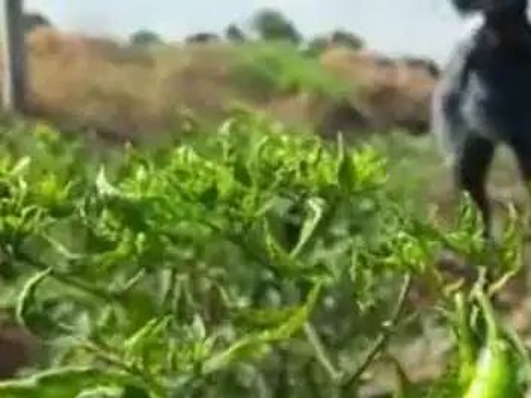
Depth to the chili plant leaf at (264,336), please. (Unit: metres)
1.80
